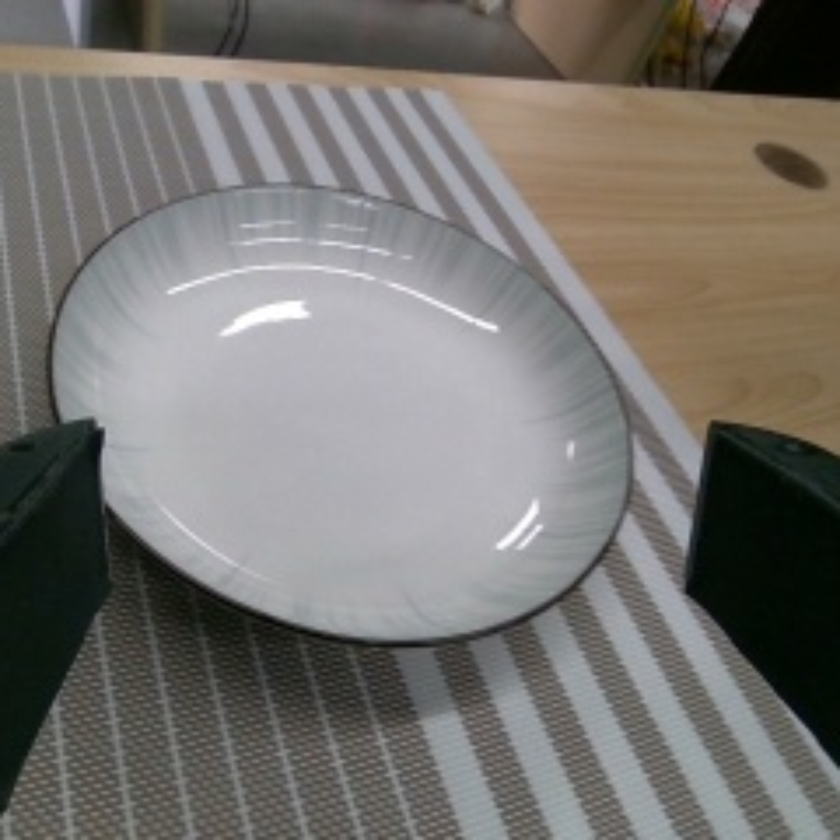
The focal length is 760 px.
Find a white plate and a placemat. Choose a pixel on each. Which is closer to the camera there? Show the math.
White plate: pixel (344, 386), depth ≈ 26.7 cm
Placemat: pixel (586, 726), depth ≈ 20.8 cm
Comparison: 20.8 < 26.7
Answer: placemat
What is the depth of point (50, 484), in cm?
8.0
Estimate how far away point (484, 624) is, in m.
0.189
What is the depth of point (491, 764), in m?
0.196
